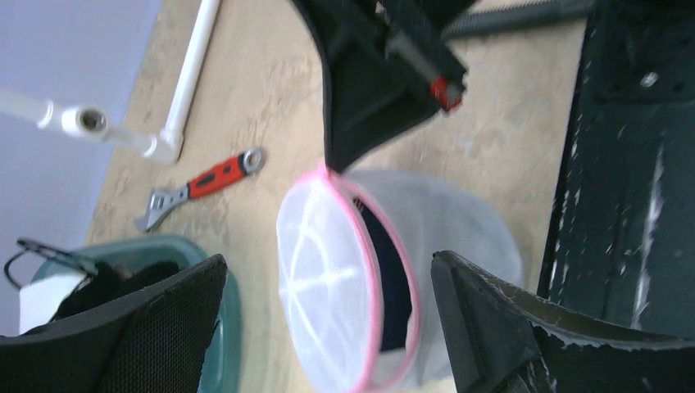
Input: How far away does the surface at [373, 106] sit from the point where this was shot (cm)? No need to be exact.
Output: 19 cm
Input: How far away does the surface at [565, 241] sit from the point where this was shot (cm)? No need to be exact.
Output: 30 cm
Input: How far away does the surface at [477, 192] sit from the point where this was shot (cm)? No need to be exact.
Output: 35 cm
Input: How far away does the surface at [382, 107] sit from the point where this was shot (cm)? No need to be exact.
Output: 20 cm
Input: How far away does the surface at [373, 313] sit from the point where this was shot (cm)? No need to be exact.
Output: 19 cm
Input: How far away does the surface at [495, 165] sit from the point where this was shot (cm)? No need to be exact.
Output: 34 cm
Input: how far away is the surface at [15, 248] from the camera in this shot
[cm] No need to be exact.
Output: 56 cm
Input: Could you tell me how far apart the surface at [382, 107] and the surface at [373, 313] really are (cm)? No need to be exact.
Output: 11 cm
